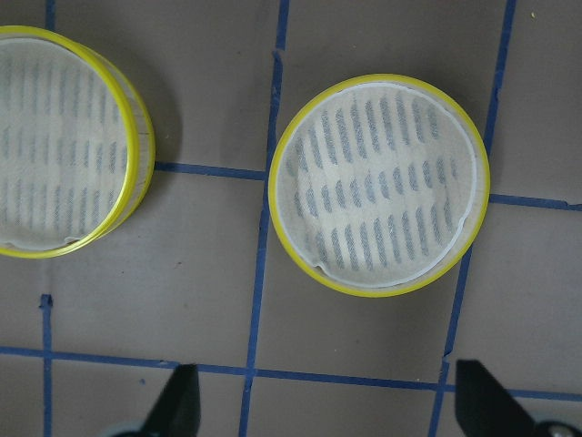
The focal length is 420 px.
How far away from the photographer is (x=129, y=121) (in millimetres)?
400

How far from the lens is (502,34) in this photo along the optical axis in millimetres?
449

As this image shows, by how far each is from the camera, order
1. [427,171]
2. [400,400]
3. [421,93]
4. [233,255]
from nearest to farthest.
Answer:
[421,93] → [427,171] → [233,255] → [400,400]

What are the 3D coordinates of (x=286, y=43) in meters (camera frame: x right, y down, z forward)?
(-0.010, -0.185, 0.450)

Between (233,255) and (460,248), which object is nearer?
(460,248)

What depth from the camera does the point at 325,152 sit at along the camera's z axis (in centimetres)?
45.0

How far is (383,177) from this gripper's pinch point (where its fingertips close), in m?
0.323

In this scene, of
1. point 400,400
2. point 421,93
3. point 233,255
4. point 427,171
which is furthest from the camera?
point 400,400

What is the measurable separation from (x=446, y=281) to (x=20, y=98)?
0.508 m

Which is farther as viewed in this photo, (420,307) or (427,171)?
(420,307)

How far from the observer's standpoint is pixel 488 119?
46.7 centimetres

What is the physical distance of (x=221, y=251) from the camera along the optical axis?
49.1 cm

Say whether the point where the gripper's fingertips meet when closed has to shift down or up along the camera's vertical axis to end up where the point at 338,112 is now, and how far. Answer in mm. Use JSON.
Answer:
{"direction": "up", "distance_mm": 168}

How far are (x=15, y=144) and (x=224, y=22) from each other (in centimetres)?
25.3

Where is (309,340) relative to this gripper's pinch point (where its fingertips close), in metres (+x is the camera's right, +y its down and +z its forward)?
(0.005, 0.093, 0.352)

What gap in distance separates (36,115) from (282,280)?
12.49 inches

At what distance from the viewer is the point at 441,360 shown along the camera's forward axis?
51.8cm

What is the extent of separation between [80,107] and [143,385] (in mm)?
335

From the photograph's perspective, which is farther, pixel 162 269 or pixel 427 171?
pixel 162 269

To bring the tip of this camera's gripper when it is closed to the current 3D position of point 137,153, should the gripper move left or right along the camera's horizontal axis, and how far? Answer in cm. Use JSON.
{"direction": "left", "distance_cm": 16.6}

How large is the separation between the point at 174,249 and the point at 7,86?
0.237 metres

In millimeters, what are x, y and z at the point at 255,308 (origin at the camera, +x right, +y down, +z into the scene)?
(-50, 111, 504)

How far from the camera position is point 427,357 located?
51.8 centimetres

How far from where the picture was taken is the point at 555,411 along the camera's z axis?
0.532 m

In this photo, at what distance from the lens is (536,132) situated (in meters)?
0.469

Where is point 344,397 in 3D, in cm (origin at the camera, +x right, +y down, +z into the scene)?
(6.0, 22.7, 52.6)

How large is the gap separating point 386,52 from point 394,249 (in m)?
0.215
